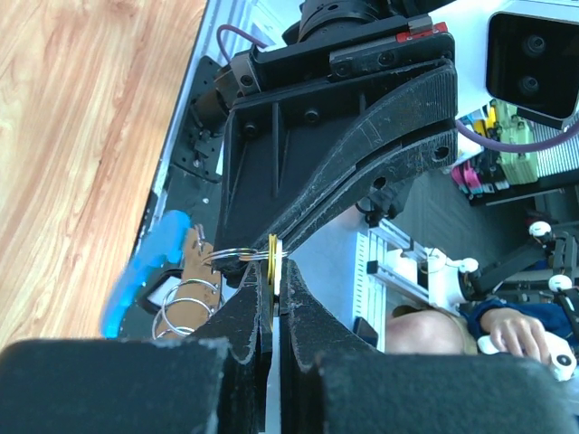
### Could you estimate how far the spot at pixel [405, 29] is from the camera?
0.16 metres.

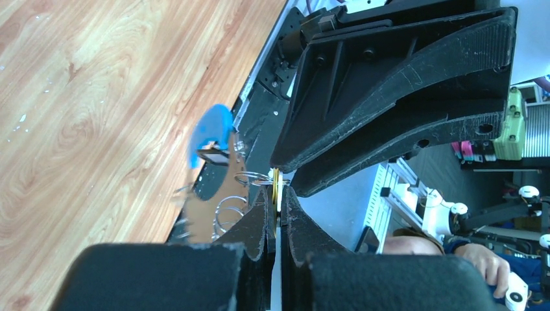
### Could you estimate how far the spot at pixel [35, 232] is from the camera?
0.31 metres.

